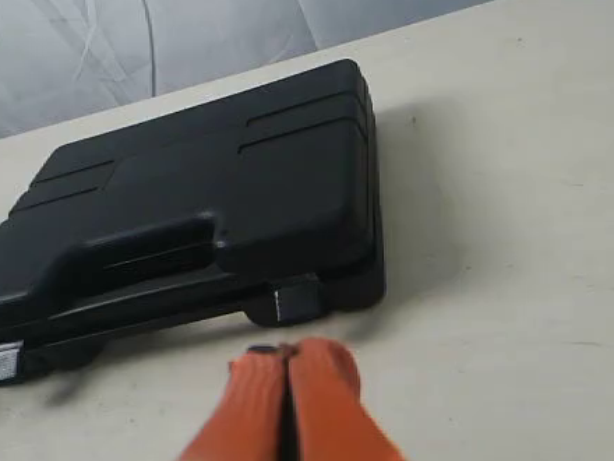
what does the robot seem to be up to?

it looks like the gripper is approaching the black case, maybe to open or grab it.

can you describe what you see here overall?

a black hard plastic case with a built-in handle is lying on a pale tabletop. orange-red gripper fingers reach in from the bottom of the view, and there's a greyish sheet-like surface behind the table.

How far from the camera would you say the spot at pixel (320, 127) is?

Around 43.0 cm

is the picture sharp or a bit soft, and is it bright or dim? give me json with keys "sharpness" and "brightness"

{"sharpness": "a bit soft", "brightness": "bright"}

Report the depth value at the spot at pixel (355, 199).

Around 35.9 cm

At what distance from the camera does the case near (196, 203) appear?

Around 41.1 cm

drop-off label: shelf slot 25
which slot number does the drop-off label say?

slot 25

